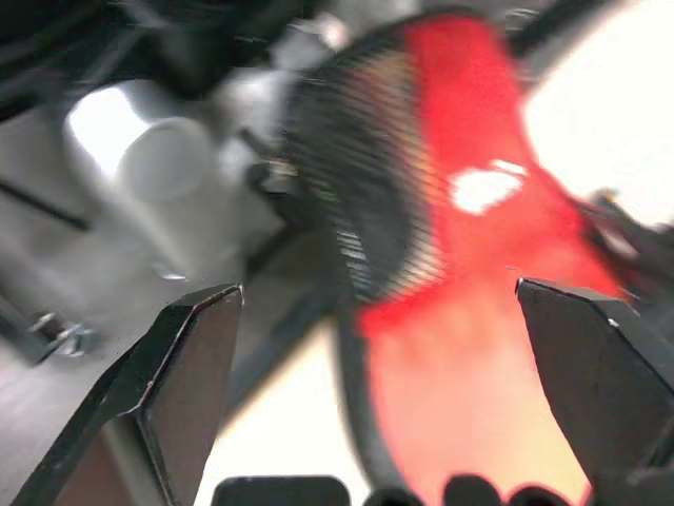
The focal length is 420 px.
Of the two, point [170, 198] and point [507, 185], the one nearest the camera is point [507, 185].
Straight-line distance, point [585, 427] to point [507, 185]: one hundred seventy-five millimetres.
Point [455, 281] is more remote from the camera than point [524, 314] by one hundred twenty millimetres.
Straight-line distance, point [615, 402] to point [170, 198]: three hundred forty-five millimetres.
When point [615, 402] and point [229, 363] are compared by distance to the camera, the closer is point [615, 402].
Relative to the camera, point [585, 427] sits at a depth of seventy-six millimetres.
